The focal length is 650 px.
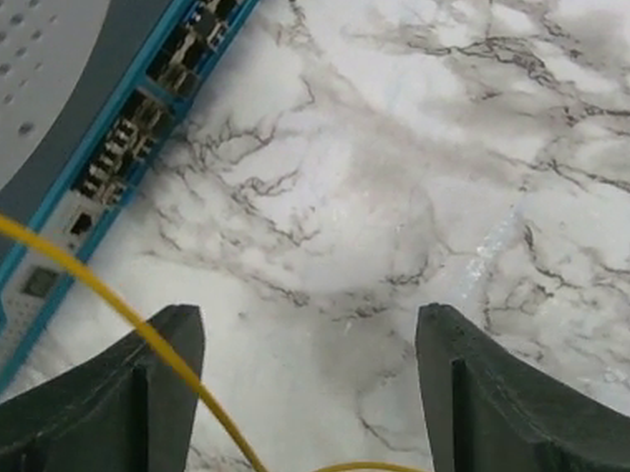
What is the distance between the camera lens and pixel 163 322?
0.428 feet

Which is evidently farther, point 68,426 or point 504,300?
point 504,300

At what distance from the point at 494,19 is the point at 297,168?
0.108 metres

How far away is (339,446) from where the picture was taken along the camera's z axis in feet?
0.843

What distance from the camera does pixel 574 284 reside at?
0.233 meters

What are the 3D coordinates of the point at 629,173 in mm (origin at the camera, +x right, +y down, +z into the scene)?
(116, -23, 235)

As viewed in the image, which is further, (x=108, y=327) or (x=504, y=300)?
(x=108, y=327)

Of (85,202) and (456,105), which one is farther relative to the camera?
(85,202)

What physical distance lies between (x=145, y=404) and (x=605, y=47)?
227 mm

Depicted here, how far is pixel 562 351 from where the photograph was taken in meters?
0.229

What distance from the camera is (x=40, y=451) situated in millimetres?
72

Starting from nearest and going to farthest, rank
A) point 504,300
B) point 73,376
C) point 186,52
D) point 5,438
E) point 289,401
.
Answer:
point 5,438 < point 73,376 < point 504,300 < point 289,401 < point 186,52

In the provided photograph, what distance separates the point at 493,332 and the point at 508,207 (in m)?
0.049

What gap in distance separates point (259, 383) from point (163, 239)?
0.302ft

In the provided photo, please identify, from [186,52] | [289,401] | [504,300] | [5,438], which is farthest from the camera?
[186,52]

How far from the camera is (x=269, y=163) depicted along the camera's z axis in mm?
309

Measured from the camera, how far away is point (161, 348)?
11.6 cm

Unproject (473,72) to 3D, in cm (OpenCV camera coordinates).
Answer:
(6.7, -6.9, 27.4)

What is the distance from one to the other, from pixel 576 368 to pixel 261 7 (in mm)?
232

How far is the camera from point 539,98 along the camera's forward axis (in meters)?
0.258

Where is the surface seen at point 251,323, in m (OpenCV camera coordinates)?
(-0.028, 0.039, 0.290)

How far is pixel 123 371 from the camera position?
0.103 m

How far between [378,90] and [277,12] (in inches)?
3.08
